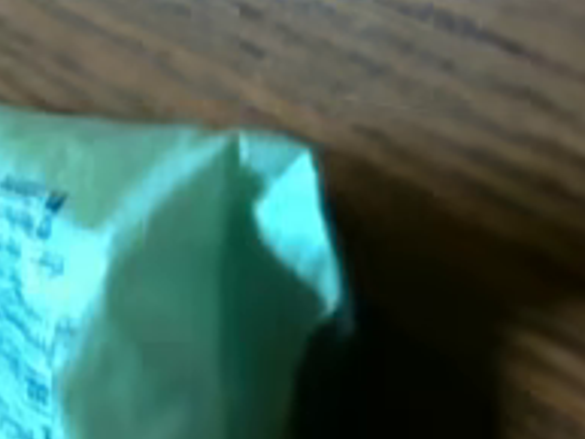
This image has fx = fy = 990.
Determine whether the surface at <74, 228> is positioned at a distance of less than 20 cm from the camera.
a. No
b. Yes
b. Yes
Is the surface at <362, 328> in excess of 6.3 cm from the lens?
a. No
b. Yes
b. Yes
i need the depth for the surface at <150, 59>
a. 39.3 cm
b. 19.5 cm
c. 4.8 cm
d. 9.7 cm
d. 9.7 cm
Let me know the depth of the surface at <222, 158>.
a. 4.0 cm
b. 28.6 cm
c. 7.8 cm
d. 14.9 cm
c. 7.8 cm
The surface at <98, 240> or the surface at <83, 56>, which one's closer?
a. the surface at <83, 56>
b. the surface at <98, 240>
b. the surface at <98, 240>
